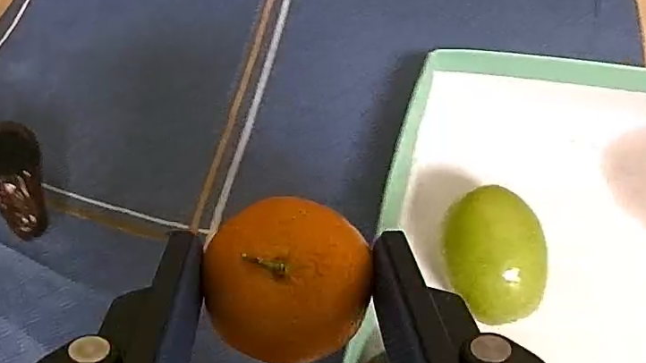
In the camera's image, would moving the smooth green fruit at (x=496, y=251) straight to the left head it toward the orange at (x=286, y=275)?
yes
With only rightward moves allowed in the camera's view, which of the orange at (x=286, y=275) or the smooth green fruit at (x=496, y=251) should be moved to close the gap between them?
the orange
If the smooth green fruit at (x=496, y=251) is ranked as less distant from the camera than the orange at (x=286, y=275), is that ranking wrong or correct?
wrong
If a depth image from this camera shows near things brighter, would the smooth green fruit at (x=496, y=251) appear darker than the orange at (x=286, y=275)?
yes
